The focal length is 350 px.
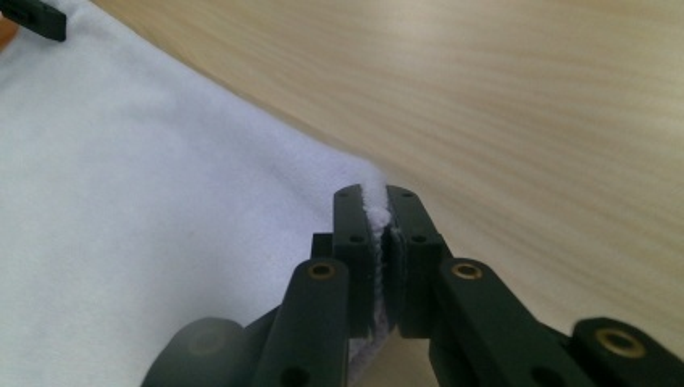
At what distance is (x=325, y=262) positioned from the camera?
0.238ft

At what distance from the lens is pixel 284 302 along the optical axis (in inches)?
2.39

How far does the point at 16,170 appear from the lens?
0.224 metres

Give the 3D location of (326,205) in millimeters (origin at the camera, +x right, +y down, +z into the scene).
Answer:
(-6, 5, 137)

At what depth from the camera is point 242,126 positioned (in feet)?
0.588

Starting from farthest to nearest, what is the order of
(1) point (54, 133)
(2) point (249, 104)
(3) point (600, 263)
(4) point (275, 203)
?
(1) point (54, 133)
(2) point (249, 104)
(4) point (275, 203)
(3) point (600, 263)

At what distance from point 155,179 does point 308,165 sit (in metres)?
0.093

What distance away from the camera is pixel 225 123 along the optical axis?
0.185 meters

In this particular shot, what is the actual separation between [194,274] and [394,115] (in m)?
0.119

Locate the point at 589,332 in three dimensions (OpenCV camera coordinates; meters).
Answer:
(0.038, 0.022, 0.054)

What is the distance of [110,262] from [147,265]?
2.4cm

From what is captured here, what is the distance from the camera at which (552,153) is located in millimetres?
143

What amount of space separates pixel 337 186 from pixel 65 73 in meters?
0.248

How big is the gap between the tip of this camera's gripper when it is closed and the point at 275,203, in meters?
0.057

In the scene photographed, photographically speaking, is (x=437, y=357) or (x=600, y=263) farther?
(x=600, y=263)

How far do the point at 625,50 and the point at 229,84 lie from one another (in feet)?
0.679

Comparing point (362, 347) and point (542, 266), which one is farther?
point (542, 266)

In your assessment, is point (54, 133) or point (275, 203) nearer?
point (275, 203)

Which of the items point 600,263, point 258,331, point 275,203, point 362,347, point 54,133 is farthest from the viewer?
point 54,133

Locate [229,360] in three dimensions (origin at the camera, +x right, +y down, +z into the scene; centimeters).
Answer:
(-1.6, 2.4, 5.1)

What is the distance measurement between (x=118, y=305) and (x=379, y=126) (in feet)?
0.485

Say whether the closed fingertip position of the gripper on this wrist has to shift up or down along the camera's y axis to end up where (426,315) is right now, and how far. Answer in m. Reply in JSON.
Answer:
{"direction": "down", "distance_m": 0.021}

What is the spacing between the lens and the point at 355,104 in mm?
183

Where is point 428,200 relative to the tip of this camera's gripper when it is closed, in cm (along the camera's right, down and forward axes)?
(2.7, -0.3, 3.3)

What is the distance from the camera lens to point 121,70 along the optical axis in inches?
9.36

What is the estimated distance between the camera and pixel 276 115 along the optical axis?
7.56 inches

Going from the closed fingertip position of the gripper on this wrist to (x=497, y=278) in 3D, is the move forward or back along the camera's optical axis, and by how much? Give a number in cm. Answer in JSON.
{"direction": "back", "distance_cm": 4.5}
